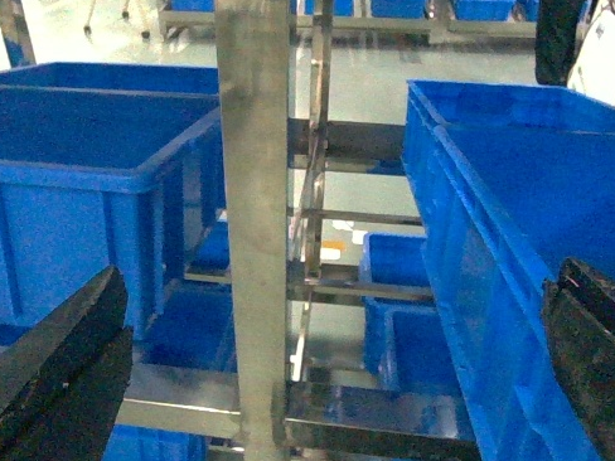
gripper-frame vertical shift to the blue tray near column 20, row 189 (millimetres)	down 162
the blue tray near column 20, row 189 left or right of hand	left
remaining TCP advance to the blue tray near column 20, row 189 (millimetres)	289
